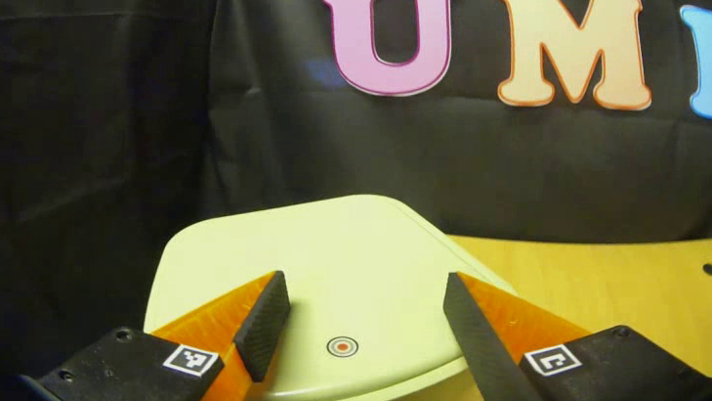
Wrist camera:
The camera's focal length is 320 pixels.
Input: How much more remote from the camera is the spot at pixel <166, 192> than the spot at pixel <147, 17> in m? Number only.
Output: 0.213
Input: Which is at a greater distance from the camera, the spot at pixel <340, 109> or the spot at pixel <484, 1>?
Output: spot at pixel <340, 109>
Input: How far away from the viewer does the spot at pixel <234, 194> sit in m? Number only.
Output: 0.878
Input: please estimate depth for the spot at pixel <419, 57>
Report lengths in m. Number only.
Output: 0.548
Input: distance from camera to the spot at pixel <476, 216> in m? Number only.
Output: 0.678
